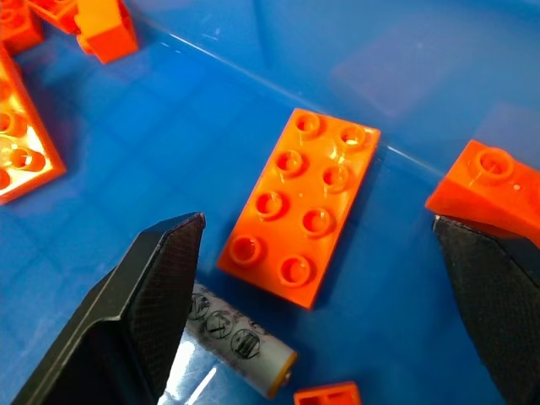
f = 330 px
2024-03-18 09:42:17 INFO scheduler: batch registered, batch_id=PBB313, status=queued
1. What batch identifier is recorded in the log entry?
PBB313
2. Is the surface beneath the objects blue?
Yes, the surface beneath the objects is blue.
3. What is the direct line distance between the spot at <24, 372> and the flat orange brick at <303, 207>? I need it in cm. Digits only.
10.5
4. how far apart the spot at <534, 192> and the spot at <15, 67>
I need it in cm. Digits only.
21.4
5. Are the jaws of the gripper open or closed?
Open
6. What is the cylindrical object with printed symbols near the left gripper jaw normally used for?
Powering electronic devices
